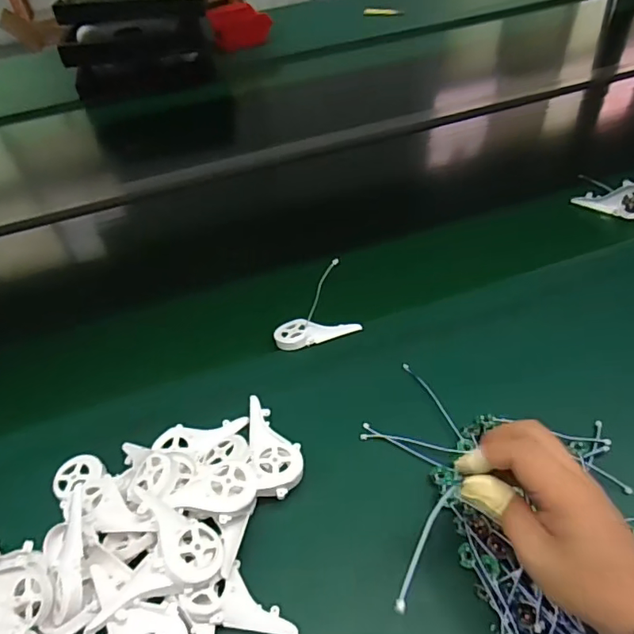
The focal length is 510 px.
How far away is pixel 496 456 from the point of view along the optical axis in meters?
0.318

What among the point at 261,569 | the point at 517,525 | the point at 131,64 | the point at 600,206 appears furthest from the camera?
the point at 131,64

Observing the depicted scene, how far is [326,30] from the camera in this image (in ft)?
4.503

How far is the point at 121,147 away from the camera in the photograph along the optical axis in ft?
4.000

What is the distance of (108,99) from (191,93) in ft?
0.643

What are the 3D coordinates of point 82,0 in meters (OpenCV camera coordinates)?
(-0.492, -0.663, 1.070)

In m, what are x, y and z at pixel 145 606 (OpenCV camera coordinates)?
(-0.124, 0.210, 0.370)

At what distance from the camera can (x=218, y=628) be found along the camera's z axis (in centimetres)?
37.5

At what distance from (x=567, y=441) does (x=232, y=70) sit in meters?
1.143

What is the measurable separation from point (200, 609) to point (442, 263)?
0.456m

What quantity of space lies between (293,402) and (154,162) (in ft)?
3.278

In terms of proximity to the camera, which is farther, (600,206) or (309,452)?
(600,206)

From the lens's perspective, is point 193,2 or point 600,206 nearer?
point 600,206

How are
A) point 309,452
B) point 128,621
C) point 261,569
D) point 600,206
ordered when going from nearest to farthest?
point 128,621
point 261,569
point 309,452
point 600,206

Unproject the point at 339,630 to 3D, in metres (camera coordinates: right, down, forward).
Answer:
(0.017, 0.234, 0.380)

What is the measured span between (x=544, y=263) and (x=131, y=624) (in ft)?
1.779

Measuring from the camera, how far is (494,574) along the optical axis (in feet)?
1.236

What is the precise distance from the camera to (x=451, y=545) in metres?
0.404

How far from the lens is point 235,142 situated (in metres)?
1.363

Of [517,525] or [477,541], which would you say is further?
[477,541]

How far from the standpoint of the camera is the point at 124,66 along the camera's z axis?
1.107 meters

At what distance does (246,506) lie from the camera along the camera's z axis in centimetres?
41.5

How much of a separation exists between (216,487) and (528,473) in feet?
0.795
